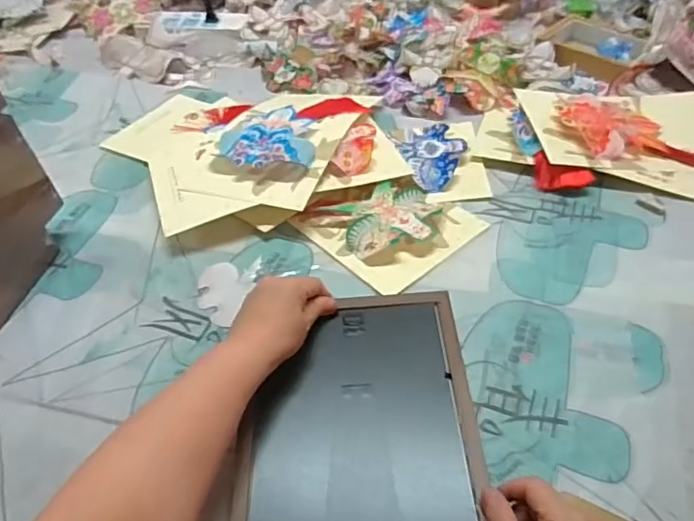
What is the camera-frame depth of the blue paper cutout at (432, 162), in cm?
74.3
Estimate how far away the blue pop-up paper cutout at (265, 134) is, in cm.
70.5
